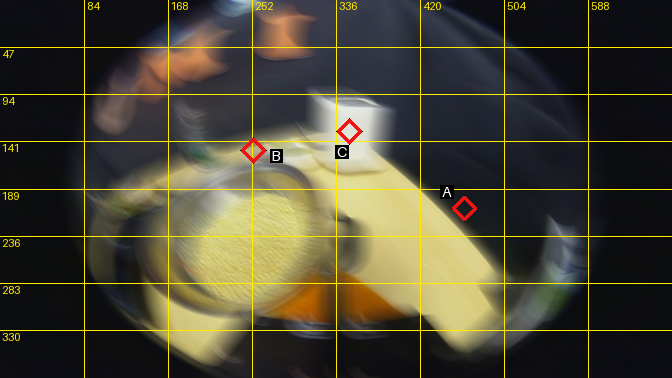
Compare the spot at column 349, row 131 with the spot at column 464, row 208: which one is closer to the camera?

The spot at column 349, row 131

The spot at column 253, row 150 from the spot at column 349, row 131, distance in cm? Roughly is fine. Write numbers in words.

Twenty-nine centimetres

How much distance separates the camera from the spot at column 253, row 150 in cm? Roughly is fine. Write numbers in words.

Forty-five centimetres

